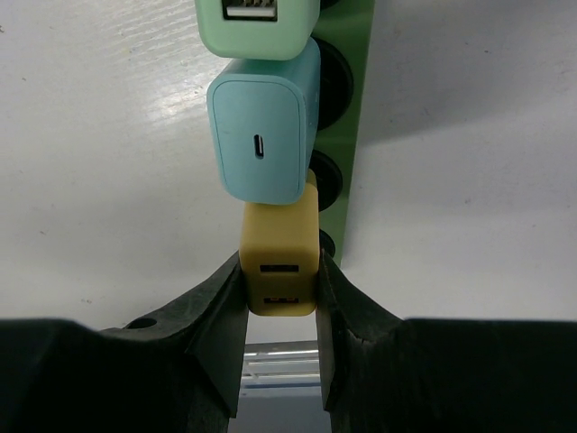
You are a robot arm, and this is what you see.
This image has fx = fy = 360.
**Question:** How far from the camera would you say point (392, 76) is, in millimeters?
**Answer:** 156

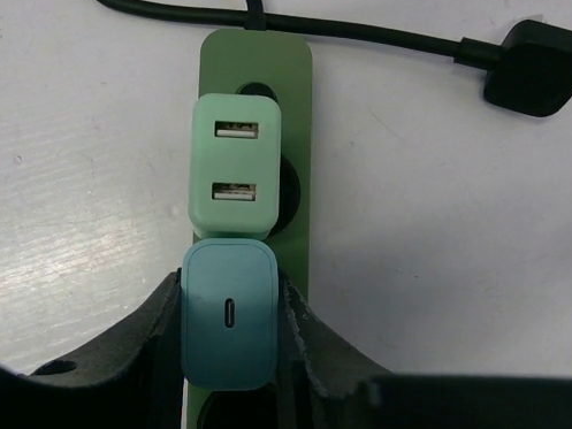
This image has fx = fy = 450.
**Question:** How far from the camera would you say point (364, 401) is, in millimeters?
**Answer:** 38

